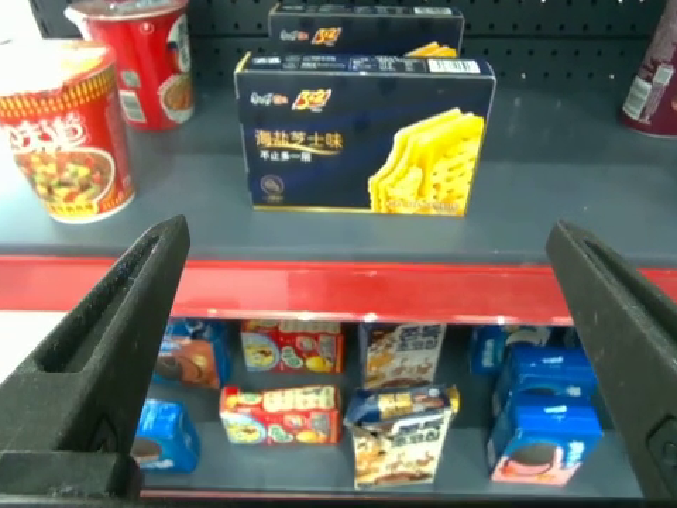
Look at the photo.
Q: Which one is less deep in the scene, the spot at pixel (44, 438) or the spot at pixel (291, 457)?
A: the spot at pixel (44, 438)
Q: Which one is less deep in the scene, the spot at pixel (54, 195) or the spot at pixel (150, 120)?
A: the spot at pixel (54, 195)
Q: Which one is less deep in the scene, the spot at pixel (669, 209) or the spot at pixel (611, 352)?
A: the spot at pixel (611, 352)
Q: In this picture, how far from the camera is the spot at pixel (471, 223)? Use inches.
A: approx. 12.1 inches
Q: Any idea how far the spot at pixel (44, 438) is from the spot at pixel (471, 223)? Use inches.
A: approx. 11.0 inches
